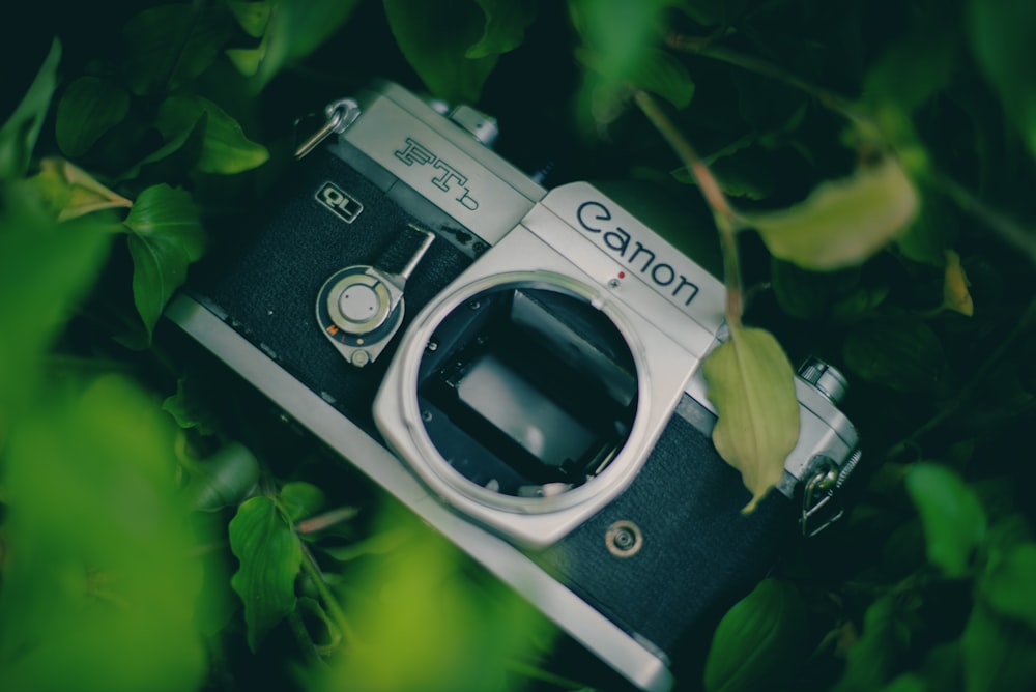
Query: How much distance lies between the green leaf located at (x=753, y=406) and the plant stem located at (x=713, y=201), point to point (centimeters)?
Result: The estimated distance from the plant stem located at (x=713, y=201) to the green leaf located at (x=753, y=406) is 5.3 centimeters.
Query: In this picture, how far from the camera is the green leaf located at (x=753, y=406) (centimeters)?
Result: The camera is separated from the green leaf located at (x=753, y=406) by 24.0 centimeters.
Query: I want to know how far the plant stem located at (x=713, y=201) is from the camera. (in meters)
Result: The plant stem located at (x=713, y=201) has a depth from the camera of 0.214 meters.
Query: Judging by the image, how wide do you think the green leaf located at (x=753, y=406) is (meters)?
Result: The estimated width of the green leaf located at (x=753, y=406) is 0.018 meters.
